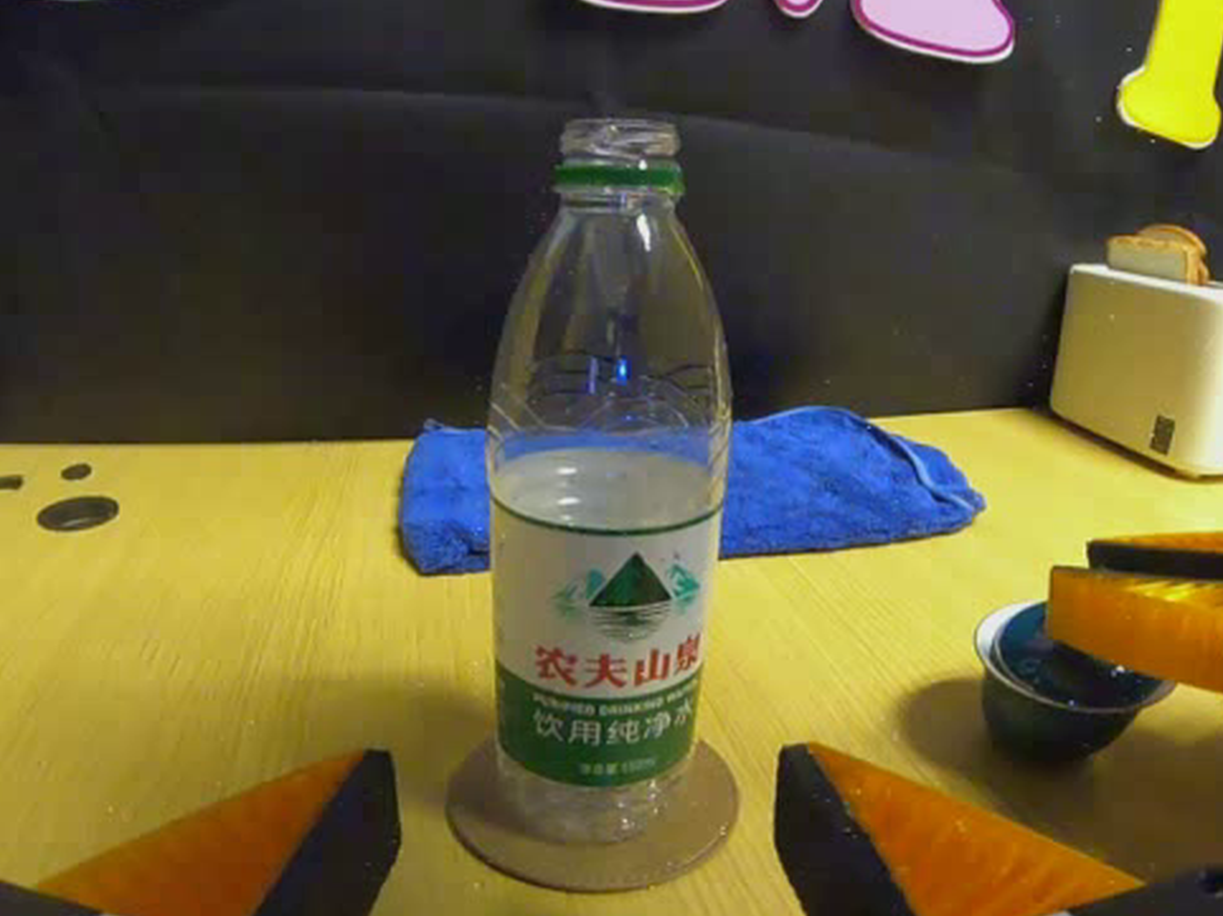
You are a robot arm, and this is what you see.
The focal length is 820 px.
To touch the bottle at pixel column 605, row 480 and then the cup, should the gripper travel to the left or right? Return JSON. Answer: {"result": "right"}
Suppose wrapping paper unrolled sideways across the frame reached the bottle at pixel column 605, row 480 first and the cup second. Which edge, left or right, did it start at? Return JSON. Answer: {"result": "left"}
